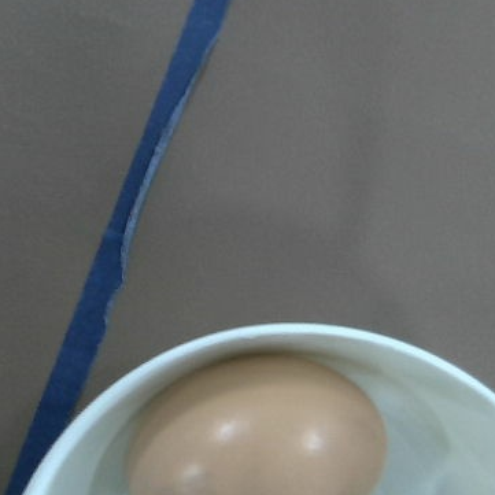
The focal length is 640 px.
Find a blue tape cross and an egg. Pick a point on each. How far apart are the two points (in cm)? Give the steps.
Blue tape cross: at (77, 351), depth ≈ 17.6 cm
Egg: at (258, 453), depth ≈ 11.2 cm
Gap in the image plane ≈ 4.6 cm
Depth gap = 17.6 − 11.2 = 6.4 cm
Total distance = √(gap in the image plane² + depth gap²) = √(4.6² + 6.4²) = 7.9 cm
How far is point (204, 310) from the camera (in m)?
0.17
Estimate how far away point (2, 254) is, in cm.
17.8
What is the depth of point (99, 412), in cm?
12.5
